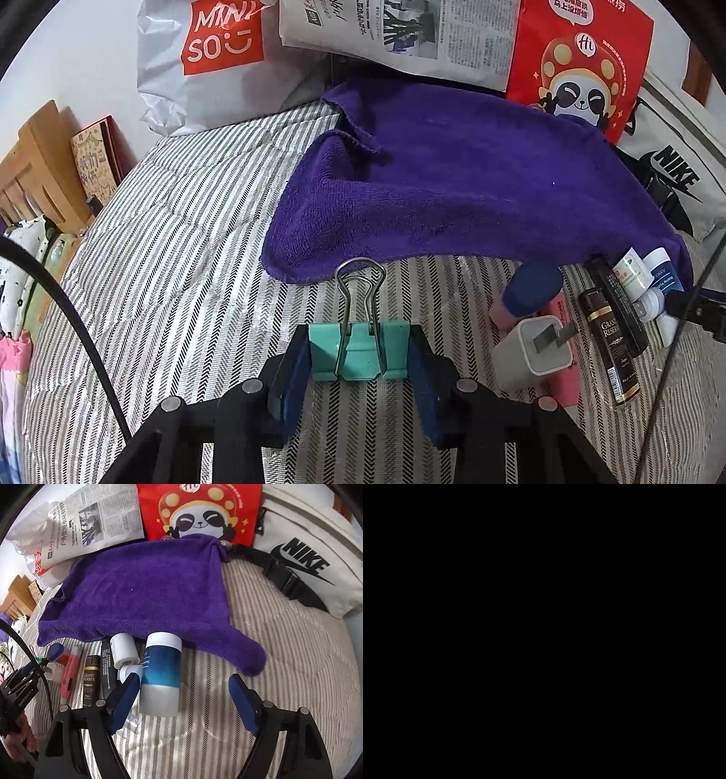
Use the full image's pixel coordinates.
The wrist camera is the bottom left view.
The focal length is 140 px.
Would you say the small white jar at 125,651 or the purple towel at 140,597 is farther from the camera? the purple towel
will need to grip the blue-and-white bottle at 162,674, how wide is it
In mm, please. 33 mm
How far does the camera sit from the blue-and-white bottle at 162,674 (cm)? 11.1 cm
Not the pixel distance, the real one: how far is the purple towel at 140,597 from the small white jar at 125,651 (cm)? 9.7 cm
